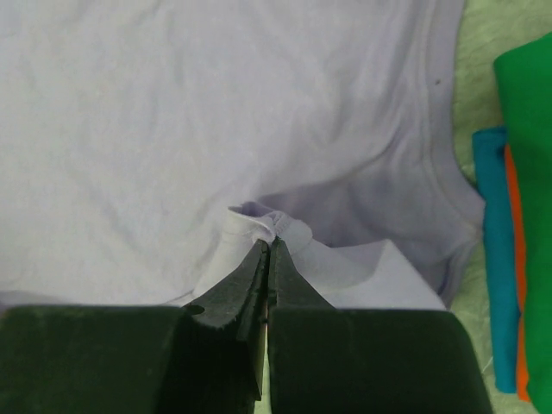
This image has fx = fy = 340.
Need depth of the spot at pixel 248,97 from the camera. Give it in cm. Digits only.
26
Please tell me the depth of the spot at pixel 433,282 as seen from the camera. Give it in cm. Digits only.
28
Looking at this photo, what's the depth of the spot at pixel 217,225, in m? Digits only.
0.29
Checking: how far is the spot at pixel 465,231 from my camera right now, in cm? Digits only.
27
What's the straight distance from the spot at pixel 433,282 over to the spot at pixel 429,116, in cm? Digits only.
13
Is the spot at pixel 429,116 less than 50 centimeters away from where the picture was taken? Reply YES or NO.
YES.
